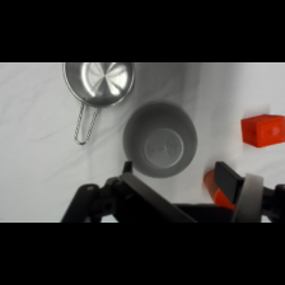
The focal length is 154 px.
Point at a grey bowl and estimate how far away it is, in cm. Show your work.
Position in the image: (160, 140)
Opposite edges: (160, 103), (160, 177)
Apparent size = 177 - 103 = 74 px
True size ≈ 16.6 cm
Distance = focal length · true size / apparent size = 154 · 16.6 / 74 = 34.5 cm
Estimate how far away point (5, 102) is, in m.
0.35
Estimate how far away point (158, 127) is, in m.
0.31
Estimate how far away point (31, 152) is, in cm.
37.5
